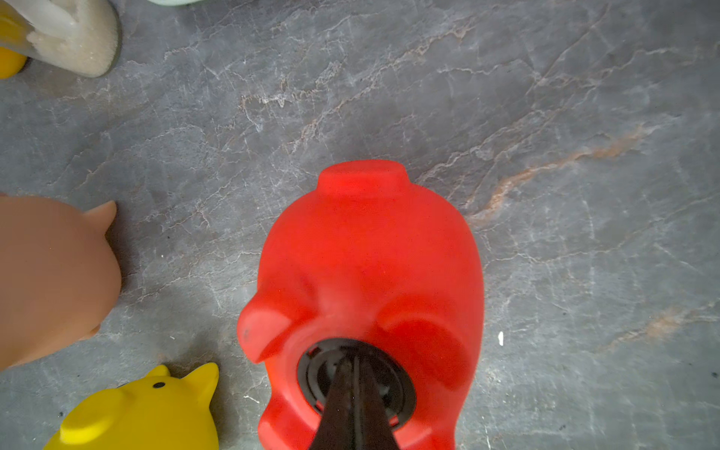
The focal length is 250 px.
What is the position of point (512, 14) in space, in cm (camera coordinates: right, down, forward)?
(9.4, -11.5, 14.7)

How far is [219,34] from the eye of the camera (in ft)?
0.629

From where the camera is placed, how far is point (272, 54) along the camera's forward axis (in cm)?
18.4

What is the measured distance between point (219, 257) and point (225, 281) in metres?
0.020

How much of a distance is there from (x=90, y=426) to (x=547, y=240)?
0.300m

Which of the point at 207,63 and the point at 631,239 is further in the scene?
the point at 207,63

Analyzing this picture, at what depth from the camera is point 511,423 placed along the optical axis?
17.0 centimetres

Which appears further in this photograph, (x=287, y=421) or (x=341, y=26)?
(x=341, y=26)

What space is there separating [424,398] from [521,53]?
0.178 metres

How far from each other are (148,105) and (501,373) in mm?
334

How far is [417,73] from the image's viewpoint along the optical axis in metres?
0.162

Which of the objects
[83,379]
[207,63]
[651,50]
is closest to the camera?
[651,50]

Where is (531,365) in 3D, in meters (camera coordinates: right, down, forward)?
(0.117, 0.086, 0.164)

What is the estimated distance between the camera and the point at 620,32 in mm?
137

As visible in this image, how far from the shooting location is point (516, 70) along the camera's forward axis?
0.150 m

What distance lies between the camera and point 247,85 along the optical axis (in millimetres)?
191

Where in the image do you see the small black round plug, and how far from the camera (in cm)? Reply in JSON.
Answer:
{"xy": [312, 374], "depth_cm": 9.1}

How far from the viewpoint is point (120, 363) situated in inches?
9.94
